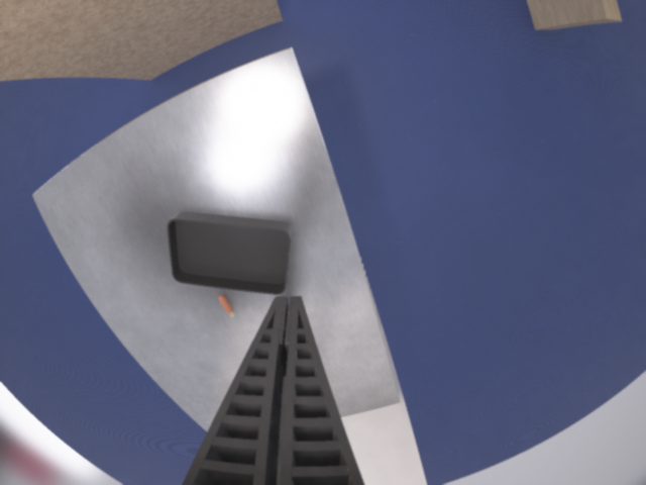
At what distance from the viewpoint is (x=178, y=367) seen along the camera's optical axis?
56.8 cm

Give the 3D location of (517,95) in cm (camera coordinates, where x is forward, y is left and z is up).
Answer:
(101.5, -84.8, 64.1)

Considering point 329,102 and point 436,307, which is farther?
point 436,307

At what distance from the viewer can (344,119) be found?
1.064 metres

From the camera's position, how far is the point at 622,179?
3.897 ft

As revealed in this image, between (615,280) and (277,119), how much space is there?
2.648 meters

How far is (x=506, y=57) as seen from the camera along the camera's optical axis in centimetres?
94.2

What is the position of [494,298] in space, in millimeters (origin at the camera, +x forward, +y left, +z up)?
(1486, -960, -315)

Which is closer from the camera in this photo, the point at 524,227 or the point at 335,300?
the point at 335,300

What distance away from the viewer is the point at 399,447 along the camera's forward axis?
0.548m

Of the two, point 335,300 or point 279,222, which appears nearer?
point 279,222

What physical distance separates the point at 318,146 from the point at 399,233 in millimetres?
959

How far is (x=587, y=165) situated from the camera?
115.3 cm

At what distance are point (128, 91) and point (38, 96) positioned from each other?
1.959 ft

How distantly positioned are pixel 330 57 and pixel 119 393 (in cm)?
259.7

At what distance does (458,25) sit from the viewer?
0.894 meters

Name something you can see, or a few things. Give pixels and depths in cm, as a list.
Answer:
- plug (226,305): 48.4 cm
- tray (229,252): 44.8 cm

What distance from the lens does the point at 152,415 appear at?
1898 millimetres
